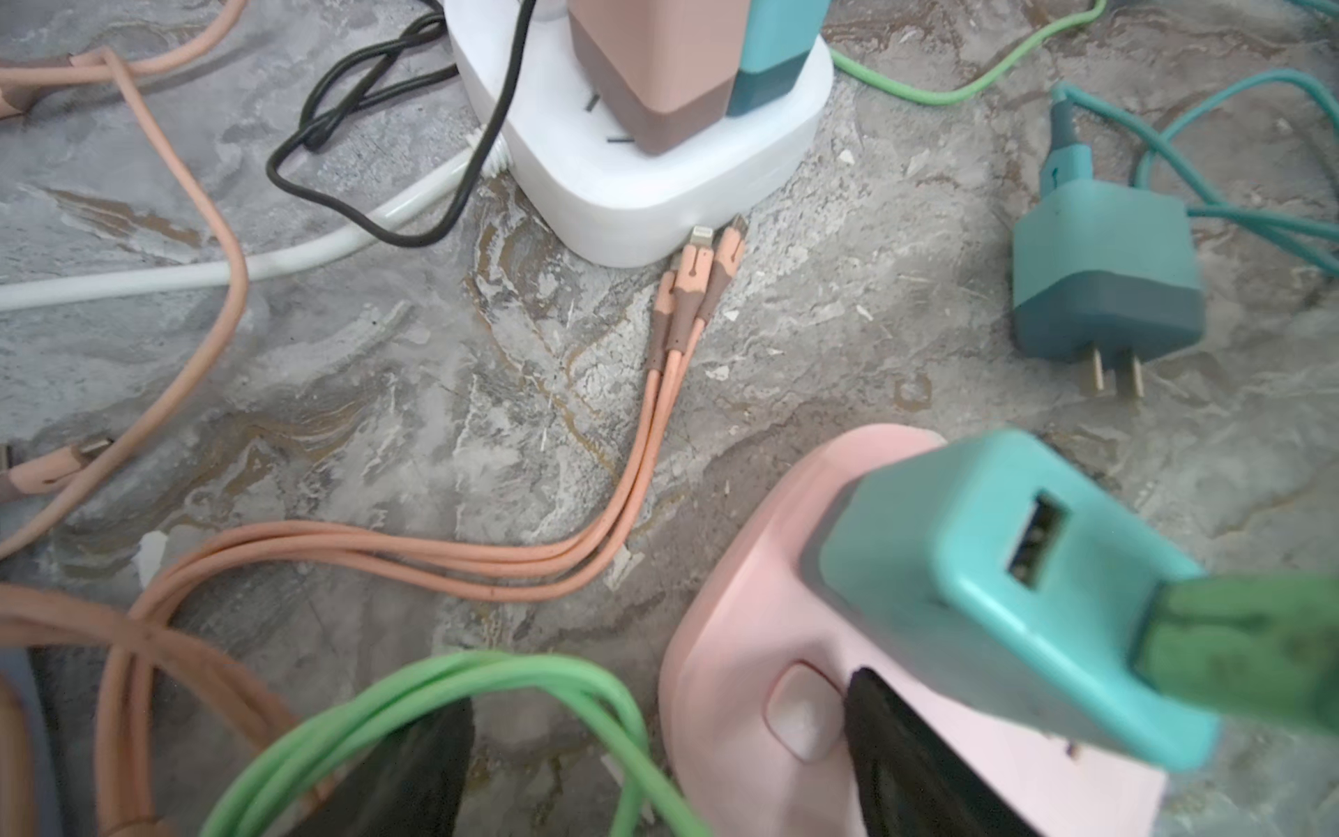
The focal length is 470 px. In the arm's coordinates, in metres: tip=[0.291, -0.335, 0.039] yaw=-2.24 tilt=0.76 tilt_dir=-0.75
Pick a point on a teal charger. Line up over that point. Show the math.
Teal charger: pixel (987, 565)
Going straight down, the gripper lands at: (652, 695)
Offset right in the picture ~ 0.038 m
Offset up in the picture ~ 0.024 m
Picture right, in the arm's axes = (cos(yaw), sin(yaw)) = (cos(-2.24), sin(-2.24)) = (-0.620, -0.784)
Picture up, in the arm's axes = (-sin(yaw), cos(yaw)) = (0.784, -0.620)
Move = offset right * picture right + offset up * picture up = 0.038 * (-0.620, -0.784) + 0.024 * (0.784, -0.620) = (-0.005, -0.045) m
Goal = tip + move = (0.291, -0.335) + (-0.005, -0.045) = (0.286, -0.380) m
Distance to move = sqrt((-0.005)**2 + (-0.045)**2) = 0.045 m
Lined up already (within 0.02 m)? 0.045 >= 0.02, so no
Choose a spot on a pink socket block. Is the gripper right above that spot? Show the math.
Pink socket block: pixel (755, 626)
Going straight down, the gripper lands at: (652, 695)
Offset right in the picture ~ 0.021 m
Offset up in the picture ~ 0.013 m
Picture right, in the arm's axes = (cos(yaw), sin(yaw)) = (cos(-2.24), sin(-2.24)) = (-0.620, -0.784)
Picture up, in the arm's axes = (-sin(yaw), cos(yaw)) = (0.784, -0.620)
Move = offset right * picture right + offset up * picture up = 0.021 * (-0.620, -0.784) + 0.013 * (0.784, -0.620) = (-0.003, -0.025) m
Goal = tip + move = (0.291, -0.335) + (-0.003, -0.025) = (0.288, -0.360) m
Distance to move = sqrt((-0.003)**2 + (-0.025)**2) = 0.025 m
Lined up (within 0.02 m)? 0.025 >= 0.02, so no
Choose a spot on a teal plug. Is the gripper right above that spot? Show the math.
Teal plug: pixel (1109, 294)
Going straight down, the gripper lands at: (652, 695)
Offset right in the picture ~ 0.133 m
Offset up in the picture ~ 0.095 m
Picture right, in the arm's axes = (cos(yaw), sin(yaw)) = (cos(-2.24), sin(-2.24)) = (-0.620, -0.784)
Picture up, in the arm's axes = (-sin(yaw), cos(yaw)) = (0.784, -0.620)
Move = offset right * picture right + offset up * picture up = 0.133 * (-0.620, -0.784) + 0.095 * (0.784, -0.620) = (-0.008, -0.163) m
Goal = tip + move = (0.291, -0.335) + (-0.008, -0.163) = (0.283, -0.498) m
Distance to move = sqrt((-0.008)**2 + (-0.163)**2) = 0.163 m
Lined up (within 0.02 m)? 0.163 >= 0.02, so no
